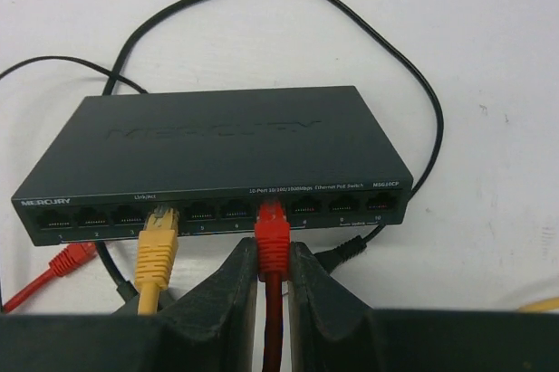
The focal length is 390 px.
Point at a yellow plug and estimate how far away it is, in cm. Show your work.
Pixel: (157, 249)
Edges: (137, 258), (172, 263)
Size in pixels = sqrt((172 - 137)**2 + (263 - 258)**2) = 35 px
True size ~ 1.2 cm
Distance from the camera = focal length * true size / size in pixels = 390 * 1.2 / 35 = 13.4 cm
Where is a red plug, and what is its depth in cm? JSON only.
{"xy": [79, 252], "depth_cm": 22.5}
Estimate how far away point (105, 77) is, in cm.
25.6
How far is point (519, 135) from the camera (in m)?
0.25
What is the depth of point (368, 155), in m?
0.17
